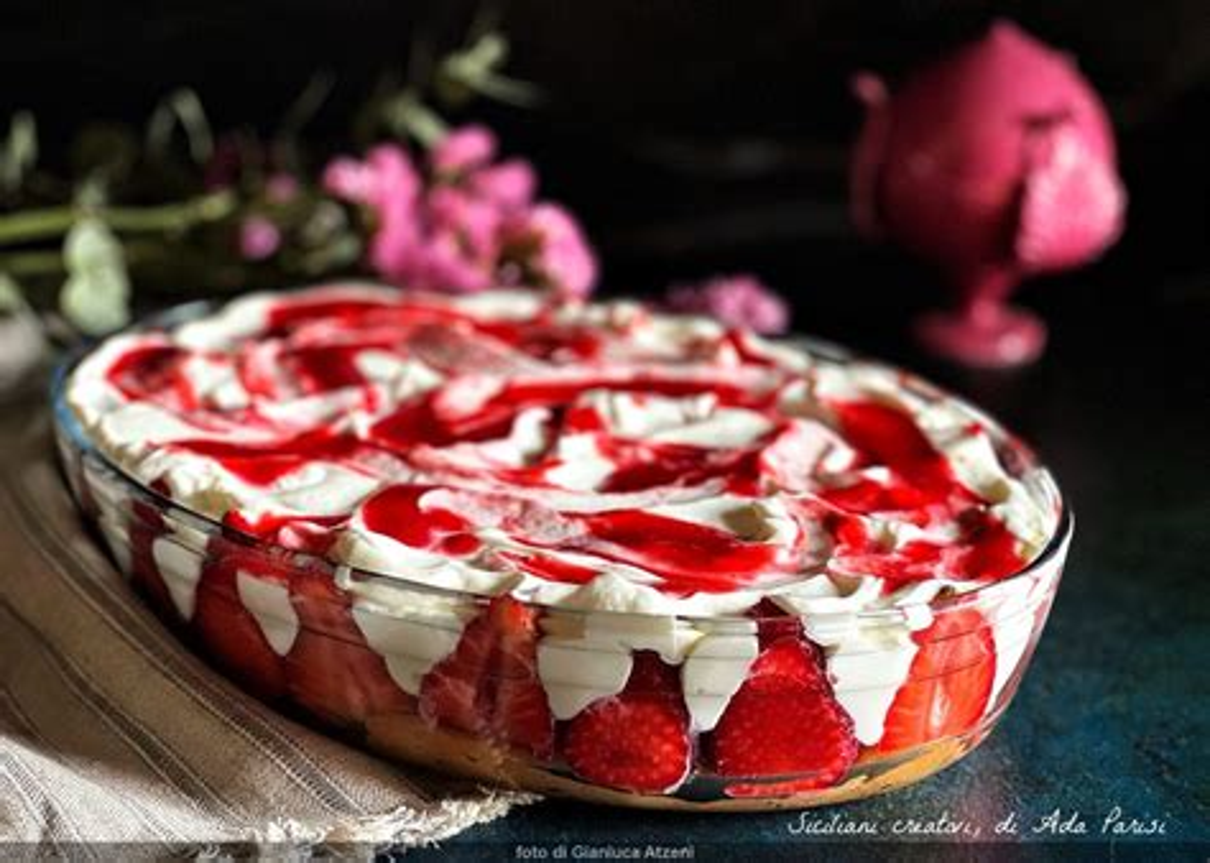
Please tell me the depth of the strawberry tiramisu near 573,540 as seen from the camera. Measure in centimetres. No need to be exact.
80 centimetres.
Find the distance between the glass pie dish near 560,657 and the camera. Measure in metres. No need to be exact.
0.73 metres.
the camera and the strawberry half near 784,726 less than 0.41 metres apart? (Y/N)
N.
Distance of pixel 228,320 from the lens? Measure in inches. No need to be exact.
38 inches.
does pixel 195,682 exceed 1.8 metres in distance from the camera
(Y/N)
N.
